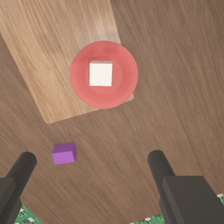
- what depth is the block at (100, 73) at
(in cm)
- 38.5cm.
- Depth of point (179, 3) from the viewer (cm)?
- 38.9cm.
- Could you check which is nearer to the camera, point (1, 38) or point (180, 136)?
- Point (1, 38).
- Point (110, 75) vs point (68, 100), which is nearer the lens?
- Point (110, 75).
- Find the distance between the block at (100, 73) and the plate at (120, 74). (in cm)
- 7.4cm.
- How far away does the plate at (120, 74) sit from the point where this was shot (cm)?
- 44.2cm.
